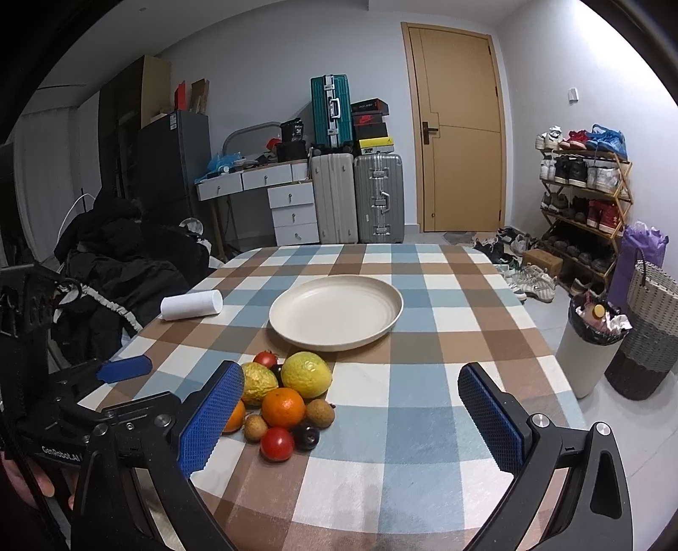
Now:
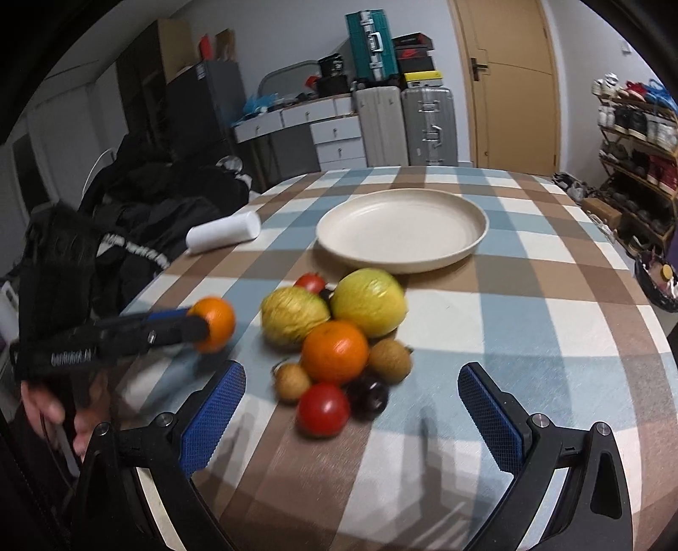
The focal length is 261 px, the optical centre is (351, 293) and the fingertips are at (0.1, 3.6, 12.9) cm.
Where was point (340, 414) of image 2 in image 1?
[288, 446]
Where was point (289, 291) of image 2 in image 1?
[251, 366]
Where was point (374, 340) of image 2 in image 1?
[309, 400]
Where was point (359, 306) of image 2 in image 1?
[298, 378]
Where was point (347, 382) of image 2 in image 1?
[291, 426]
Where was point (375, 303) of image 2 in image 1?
[308, 375]
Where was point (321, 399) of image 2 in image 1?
[276, 437]
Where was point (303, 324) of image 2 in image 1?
[260, 389]
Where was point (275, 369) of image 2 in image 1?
[244, 419]
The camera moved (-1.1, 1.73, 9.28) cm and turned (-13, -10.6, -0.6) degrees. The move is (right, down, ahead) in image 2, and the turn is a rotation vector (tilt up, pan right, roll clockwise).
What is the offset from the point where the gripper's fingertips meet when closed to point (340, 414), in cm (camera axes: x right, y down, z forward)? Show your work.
Same point in image 1: (288, 446)
Lens distortion: too large to triangulate
Depth by eye ≈ 13.7 cm
Right of the camera ≈ -0.6 cm
Down from the camera ≈ 6.9 cm
Offset = (right, down, depth) - fingertips = (-0.6, 6.9, 13.7) - (0.1, 3.6, 12.9) = (-0.7, 3.3, 0.8) cm
Between the fingers? no
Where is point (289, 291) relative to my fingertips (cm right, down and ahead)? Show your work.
Same point in image 1: (251, 366)
Lens distortion: too large to triangulate
Depth by eye ≈ 18.7 cm
Right of the camera = (x - centre x) * depth / focal length = (289 - 351) * 18.7 / 261 = -4.4 cm
Down from the camera = (y - centre y) * depth / focal length = (291 - 293) * 18.7 / 261 = -0.1 cm
Offset = (right, down, depth) - fingertips = (-4.4, -0.1, 18.7) - (0.1, 3.6, 12.9) = (-4.5, -3.7, 5.8) cm
Between the fingers? no
